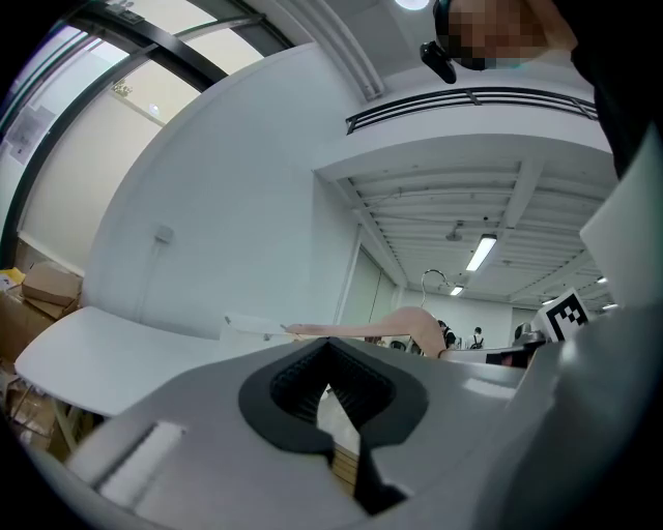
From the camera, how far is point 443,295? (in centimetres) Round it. 476 centimetres.
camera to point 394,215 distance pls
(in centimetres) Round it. 220 centimetres.
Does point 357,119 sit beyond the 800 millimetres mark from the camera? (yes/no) Yes.
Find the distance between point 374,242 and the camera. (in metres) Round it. 2.74 metres.
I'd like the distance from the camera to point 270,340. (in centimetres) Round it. 69 centimetres.
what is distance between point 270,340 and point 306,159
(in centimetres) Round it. 154 centimetres.
